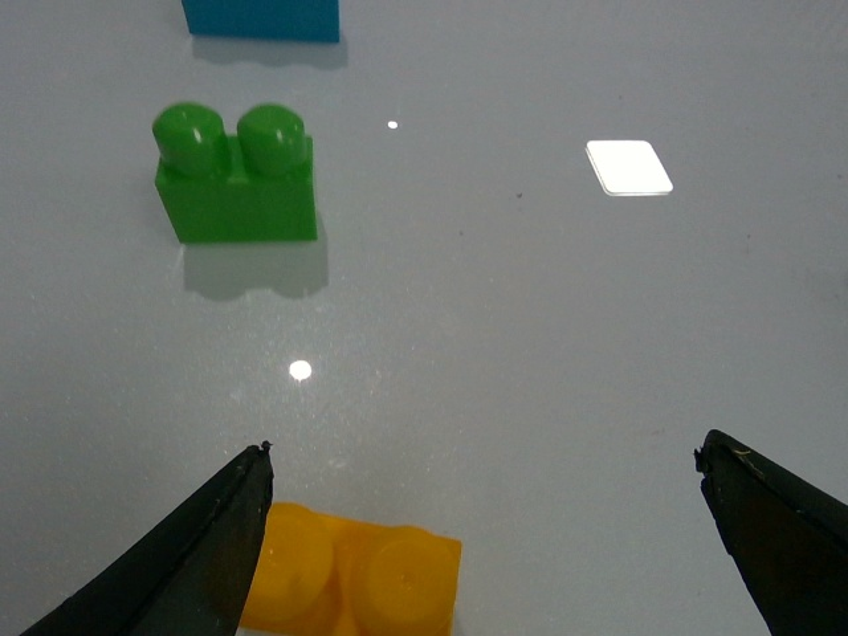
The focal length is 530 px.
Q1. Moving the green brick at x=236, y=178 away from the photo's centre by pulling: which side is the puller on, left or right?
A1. Left.

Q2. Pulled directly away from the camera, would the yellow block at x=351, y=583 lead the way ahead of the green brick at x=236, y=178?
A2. No.

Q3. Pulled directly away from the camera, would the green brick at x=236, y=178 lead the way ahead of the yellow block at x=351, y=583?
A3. Yes.

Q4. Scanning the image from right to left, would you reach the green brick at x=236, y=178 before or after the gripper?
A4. After.

